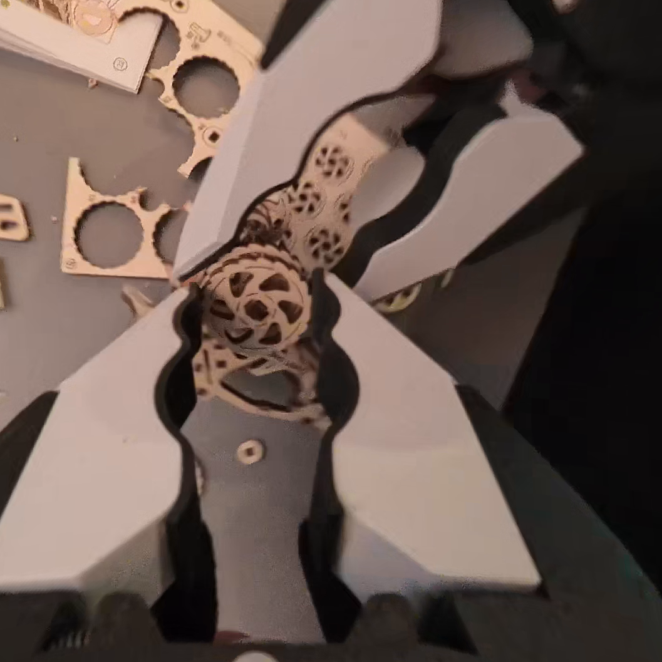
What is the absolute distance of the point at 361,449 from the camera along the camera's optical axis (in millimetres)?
81

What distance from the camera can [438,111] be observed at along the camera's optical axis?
0.528 ft

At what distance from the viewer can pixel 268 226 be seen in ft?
0.744

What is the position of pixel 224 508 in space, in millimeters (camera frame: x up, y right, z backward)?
(-82, -51, -227)

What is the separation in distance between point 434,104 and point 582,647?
0.480ft

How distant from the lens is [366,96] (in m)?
0.122

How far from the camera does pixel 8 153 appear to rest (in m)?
0.218

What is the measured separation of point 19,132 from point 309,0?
0.181 m

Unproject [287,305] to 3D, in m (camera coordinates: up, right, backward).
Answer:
(0.007, -0.014, -0.147)

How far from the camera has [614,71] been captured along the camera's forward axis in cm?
12.5

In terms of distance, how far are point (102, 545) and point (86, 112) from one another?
23.1 centimetres

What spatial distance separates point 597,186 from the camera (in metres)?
0.143

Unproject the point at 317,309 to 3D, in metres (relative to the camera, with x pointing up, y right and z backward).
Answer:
(0.005, -0.005, -0.124)

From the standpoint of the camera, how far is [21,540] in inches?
2.40

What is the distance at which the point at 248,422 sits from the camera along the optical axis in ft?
0.765
